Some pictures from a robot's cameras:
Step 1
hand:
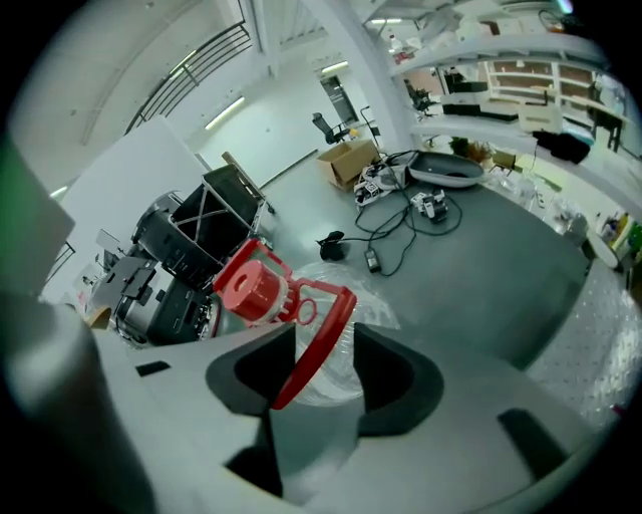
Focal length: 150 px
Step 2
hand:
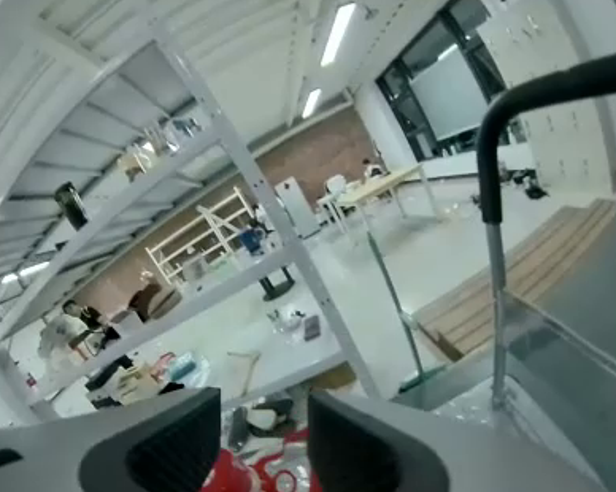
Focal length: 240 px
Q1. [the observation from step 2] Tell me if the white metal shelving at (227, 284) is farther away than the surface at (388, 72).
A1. No.

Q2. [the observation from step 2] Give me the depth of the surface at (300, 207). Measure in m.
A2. About 5.74m.

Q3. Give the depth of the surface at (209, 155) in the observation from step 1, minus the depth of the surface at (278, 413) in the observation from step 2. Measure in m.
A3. 2.26m.

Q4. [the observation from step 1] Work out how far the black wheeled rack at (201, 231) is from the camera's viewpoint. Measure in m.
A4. About 1.06m.

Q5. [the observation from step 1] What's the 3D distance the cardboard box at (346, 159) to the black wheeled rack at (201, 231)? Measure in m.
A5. About 1.33m.

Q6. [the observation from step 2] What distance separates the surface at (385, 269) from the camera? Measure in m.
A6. About 0.77m.

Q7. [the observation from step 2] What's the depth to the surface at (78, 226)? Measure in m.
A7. About 0.63m.

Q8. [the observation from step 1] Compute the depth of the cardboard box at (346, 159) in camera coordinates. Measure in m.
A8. About 1.08m.

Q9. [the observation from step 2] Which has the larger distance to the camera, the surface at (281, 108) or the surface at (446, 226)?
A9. The surface at (281, 108).

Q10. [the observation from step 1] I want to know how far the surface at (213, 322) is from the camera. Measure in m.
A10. About 0.99m.

